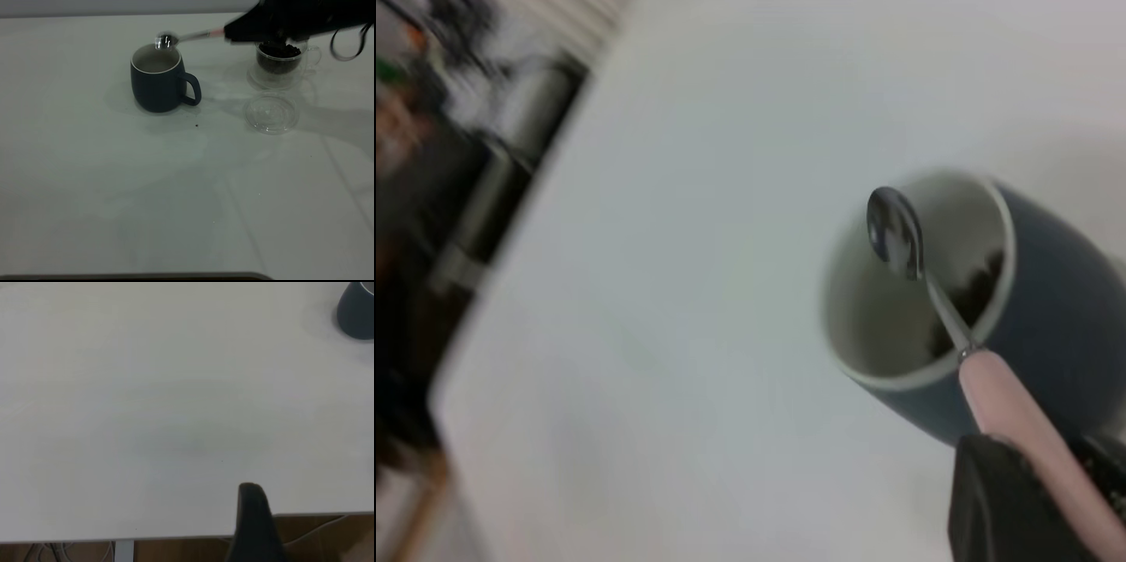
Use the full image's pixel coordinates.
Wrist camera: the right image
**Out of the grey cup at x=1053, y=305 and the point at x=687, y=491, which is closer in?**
the grey cup at x=1053, y=305

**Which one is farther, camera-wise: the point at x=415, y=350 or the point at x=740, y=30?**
the point at x=415, y=350

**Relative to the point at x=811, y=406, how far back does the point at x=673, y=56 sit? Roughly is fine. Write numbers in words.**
two hundred sixty-six millimetres

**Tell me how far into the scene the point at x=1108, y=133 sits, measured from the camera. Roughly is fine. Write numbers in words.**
three hundred six millimetres

